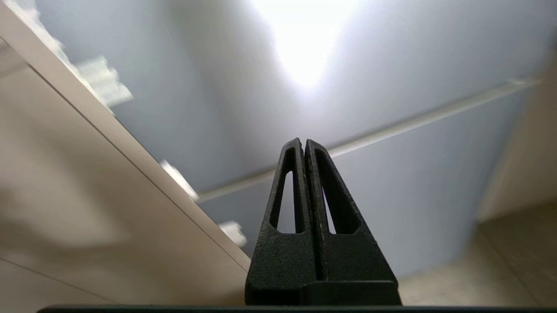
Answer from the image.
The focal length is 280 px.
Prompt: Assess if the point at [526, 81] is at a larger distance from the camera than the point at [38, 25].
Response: yes

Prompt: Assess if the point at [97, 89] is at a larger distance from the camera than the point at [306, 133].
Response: no

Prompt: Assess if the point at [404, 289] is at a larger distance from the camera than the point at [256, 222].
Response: yes

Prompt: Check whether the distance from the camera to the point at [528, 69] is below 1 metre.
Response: yes

